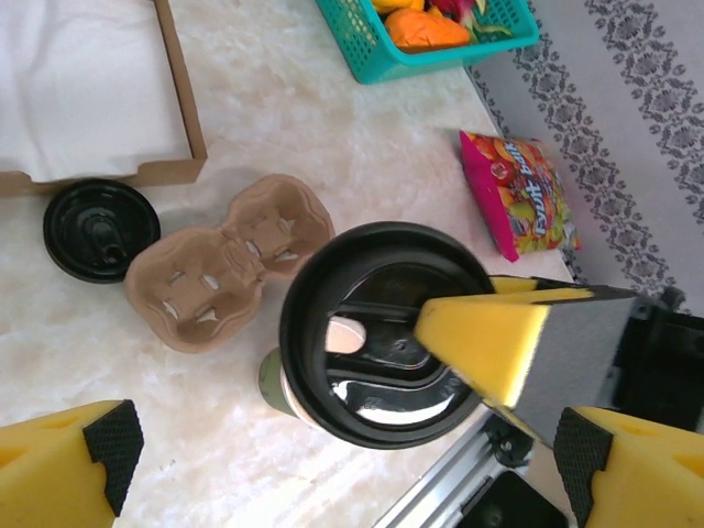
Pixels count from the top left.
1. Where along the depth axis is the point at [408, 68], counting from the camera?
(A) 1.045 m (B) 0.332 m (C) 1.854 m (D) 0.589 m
(D)
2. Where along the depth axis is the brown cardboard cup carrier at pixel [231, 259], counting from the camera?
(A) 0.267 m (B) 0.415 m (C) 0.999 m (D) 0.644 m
(B)
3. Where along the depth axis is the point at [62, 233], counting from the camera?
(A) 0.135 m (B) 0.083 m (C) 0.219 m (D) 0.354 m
(D)
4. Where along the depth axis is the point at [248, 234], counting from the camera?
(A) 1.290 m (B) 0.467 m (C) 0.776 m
(B)
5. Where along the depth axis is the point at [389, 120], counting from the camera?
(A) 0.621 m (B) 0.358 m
(A)
